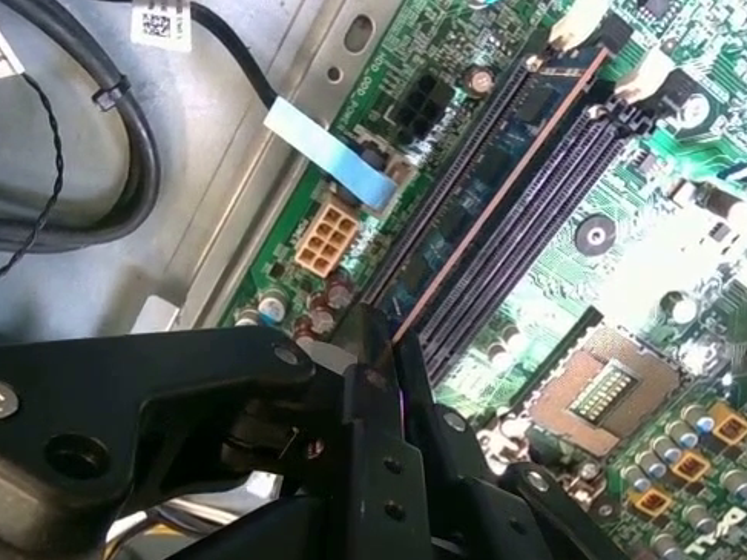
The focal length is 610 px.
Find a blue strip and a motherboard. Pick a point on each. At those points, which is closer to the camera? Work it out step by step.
Blue strip: pixel (287, 121), depth ≈ 14.5 cm
Motherboard: pixel (608, 244), depth ≈ 17.5 cm
Compare the depths: 14.5 < 17.5
Closer to the camera: blue strip
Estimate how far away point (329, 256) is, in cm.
16.2
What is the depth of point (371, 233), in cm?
16.5
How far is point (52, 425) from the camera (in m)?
0.070
